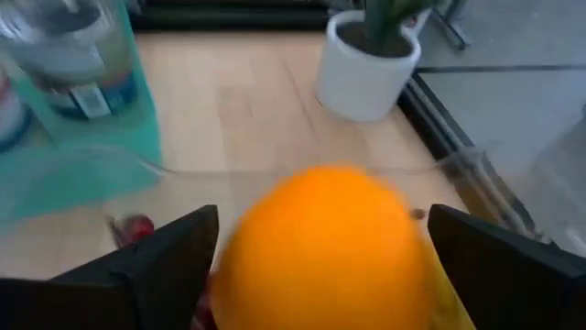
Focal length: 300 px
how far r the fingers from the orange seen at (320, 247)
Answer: about 2.2 centimeters
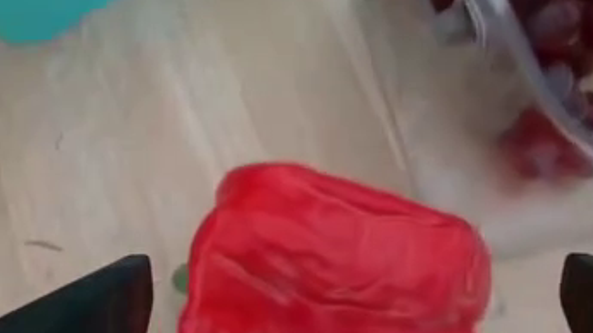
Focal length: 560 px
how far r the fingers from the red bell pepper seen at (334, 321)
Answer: about 2.1 centimeters
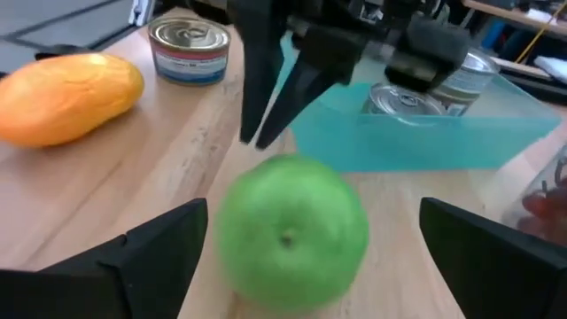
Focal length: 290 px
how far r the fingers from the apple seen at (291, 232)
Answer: about 1.8 centimeters
